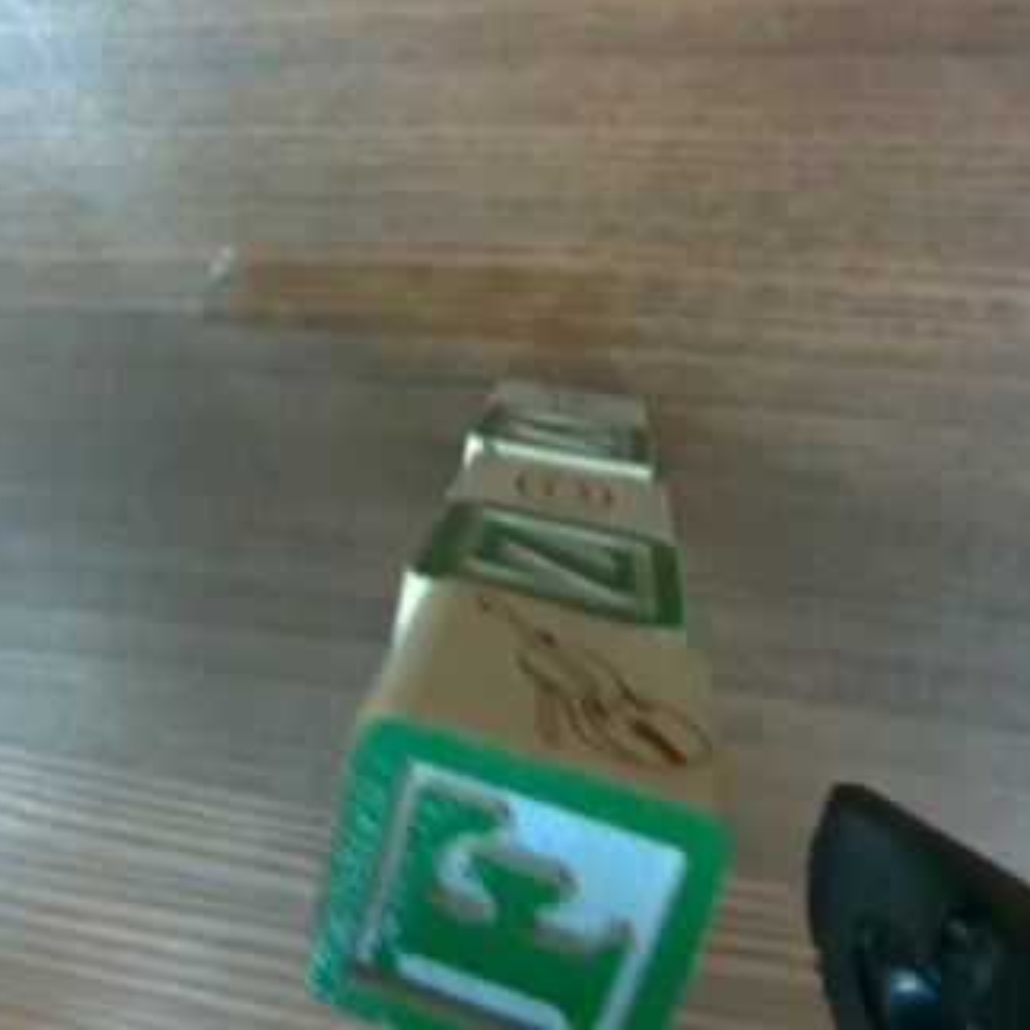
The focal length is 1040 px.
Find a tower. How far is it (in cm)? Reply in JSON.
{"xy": [548, 634], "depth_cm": 10.1}
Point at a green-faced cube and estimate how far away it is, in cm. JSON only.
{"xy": [513, 888], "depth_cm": 8.2}
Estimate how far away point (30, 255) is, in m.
0.245
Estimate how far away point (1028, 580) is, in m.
0.211
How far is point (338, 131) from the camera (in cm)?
22.1
